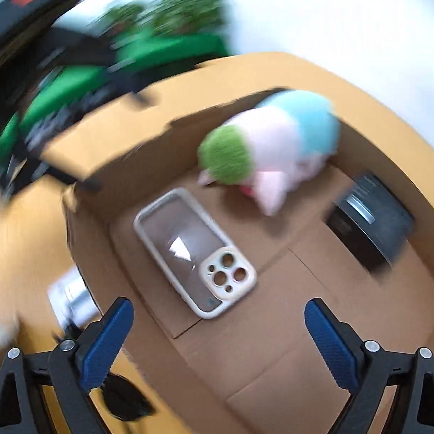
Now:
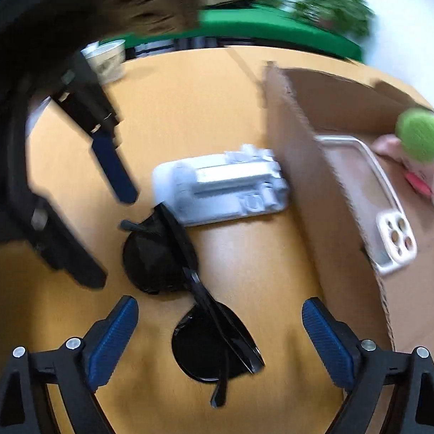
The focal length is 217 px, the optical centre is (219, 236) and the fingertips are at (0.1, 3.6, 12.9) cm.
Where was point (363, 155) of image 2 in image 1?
[184, 202]
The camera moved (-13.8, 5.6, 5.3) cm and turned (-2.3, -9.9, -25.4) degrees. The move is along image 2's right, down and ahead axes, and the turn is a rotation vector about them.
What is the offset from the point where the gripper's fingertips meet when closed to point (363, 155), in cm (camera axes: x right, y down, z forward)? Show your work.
In image 1: (184, 202)
Lens distortion: too large to triangulate
Depth by eye ≈ 19.9 cm
Right of the camera ≈ 16.8 cm
Down from the camera ≈ -9.5 cm
From the fingertips = (right, down, depth) - fingertips = (16.8, -9.5, 19.9) - (0.1, 3.6, 12.9) = (16.7, -13.1, 7.0) cm
Between the fingers? no
